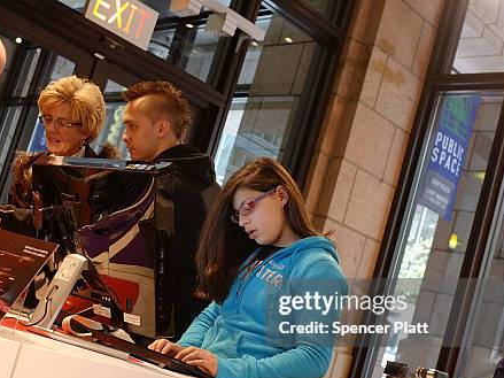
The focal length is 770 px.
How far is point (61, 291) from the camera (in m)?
1.42
